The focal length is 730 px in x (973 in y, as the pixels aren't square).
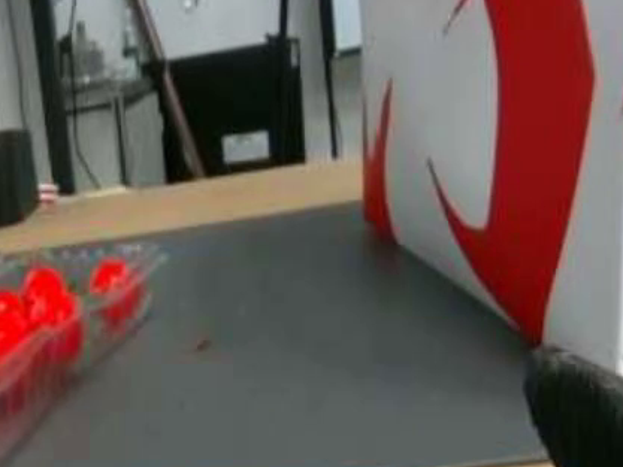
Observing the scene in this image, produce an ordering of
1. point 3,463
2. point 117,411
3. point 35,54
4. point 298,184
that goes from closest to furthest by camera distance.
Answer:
1. point 3,463
2. point 117,411
3. point 298,184
4. point 35,54

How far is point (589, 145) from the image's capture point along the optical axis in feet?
0.896

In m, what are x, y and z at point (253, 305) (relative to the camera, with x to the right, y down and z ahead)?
(-0.034, 0.031, 0.416)

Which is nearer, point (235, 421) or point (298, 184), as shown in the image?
point (235, 421)

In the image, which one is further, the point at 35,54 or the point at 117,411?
the point at 35,54

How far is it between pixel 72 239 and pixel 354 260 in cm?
29.1

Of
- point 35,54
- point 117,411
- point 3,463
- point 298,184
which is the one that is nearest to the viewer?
point 3,463

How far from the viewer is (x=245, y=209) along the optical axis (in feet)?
2.220

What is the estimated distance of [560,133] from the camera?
0.939 ft

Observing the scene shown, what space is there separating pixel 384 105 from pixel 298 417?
184 mm

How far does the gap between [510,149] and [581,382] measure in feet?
0.693

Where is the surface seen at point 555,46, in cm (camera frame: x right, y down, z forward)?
(8.3, -4.8, 28.4)

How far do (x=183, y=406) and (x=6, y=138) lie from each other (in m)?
0.541

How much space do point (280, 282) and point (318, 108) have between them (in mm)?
2355

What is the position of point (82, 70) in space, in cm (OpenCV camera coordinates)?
(-61.5, -33.2, 191.9)

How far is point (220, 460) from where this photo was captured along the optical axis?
0.861 feet

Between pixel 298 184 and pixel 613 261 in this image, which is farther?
pixel 298 184

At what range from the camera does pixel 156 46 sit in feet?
8.693

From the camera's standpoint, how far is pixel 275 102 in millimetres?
2766

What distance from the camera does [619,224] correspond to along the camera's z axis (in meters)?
0.263

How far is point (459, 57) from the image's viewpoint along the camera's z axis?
343 millimetres

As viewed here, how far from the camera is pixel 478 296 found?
1.215 feet

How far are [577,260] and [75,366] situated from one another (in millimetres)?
208
